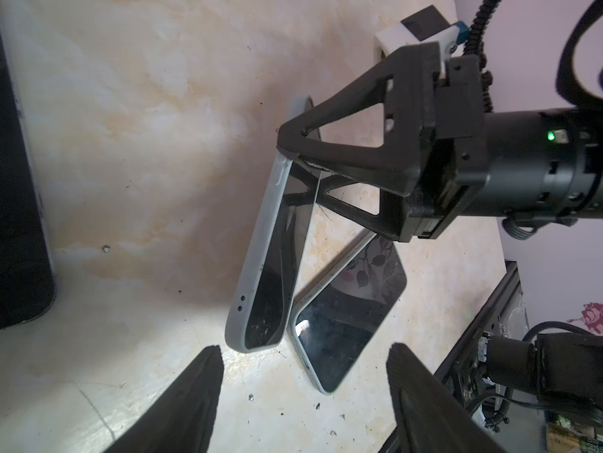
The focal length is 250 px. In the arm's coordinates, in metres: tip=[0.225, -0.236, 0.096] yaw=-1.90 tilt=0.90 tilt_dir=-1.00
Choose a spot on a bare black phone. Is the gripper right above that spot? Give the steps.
Bare black phone: pixel (349, 313)
Spot straight below the gripper: (253, 340)
Error right in the image ≈ 0.115 m
Error up in the image ≈ -0.004 m
Image right, in the arm's axes = (cos(yaw), sin(yaw)) = (cos(-1.90), sin(-1.90)) = (-0.323, -0.946)
Image up, in the arm's axes = (-sin(yaw), cos(yaw)) = (0.946, -0.323)
Move = error right × image right + error up × image up = 0.115 × (-0.323, -0.946) + (-0.004) × (0.946, -0.323) = (-0.041, -0.107) m
Target = tip + move = (0.225, -0.236) + (-0.041, -0.107) = (0.184, -0.343) m
Length of the move = √((-0.041)² + (-0.107)²) = 0.115 m
Lined up (within 0.02 m)? 0.115 ≥ 0.02, so no
